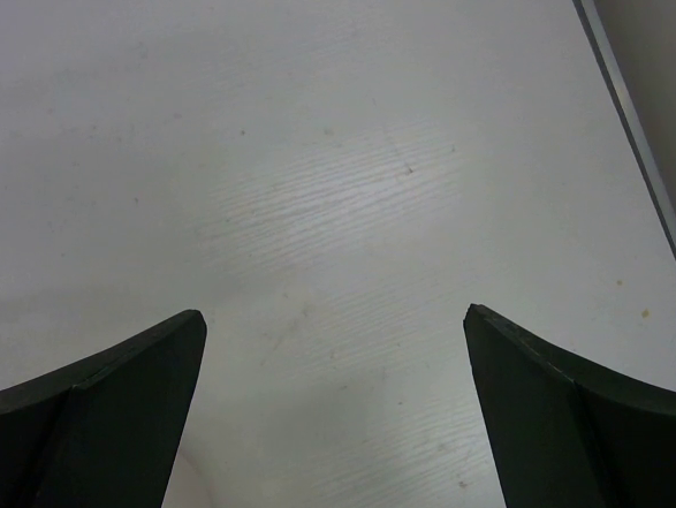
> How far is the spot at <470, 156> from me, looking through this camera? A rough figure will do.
34 cm
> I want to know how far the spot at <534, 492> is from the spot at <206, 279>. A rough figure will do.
26 cm
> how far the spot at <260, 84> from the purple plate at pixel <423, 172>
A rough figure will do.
I don't see the purple plate anywhere in the frame.
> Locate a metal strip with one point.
<637, 130>
